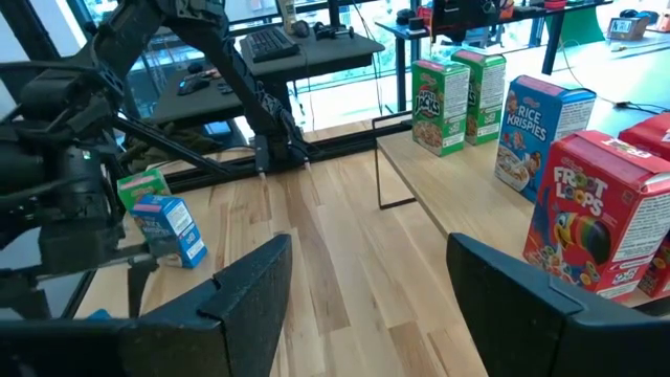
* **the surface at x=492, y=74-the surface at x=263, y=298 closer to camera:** The surface at x=263, y=298
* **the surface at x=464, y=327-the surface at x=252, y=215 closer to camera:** The surface at x=464, y=327
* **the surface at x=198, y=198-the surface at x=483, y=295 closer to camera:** The surface at x=483, y=295
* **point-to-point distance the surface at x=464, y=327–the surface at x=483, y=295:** 0.40 meters
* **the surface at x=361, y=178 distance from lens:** 0.74 meters
